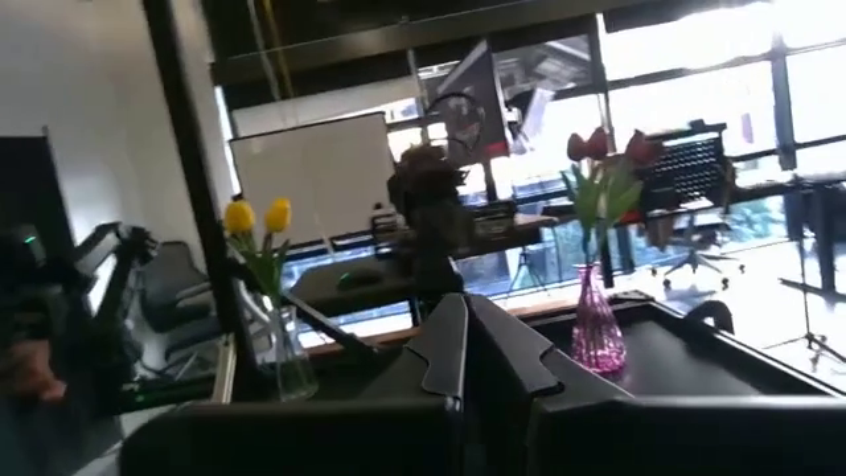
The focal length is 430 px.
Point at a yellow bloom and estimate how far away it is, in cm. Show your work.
Pixel: (278, 217)
Edges: (277, 198), (277, 232)
Size in pixels = 232 - 198 = 34 px
Actual size ≈ 4.5 cm
Distance from the camera = focal length * actual size / size in pixels = 430 * 4.5 / 34 = 56.9 cm
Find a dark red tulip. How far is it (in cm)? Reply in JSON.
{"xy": [576, 146], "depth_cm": 62.7}
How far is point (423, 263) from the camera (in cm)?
75.4
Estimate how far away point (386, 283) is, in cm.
114.1
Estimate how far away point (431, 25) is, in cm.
368.2
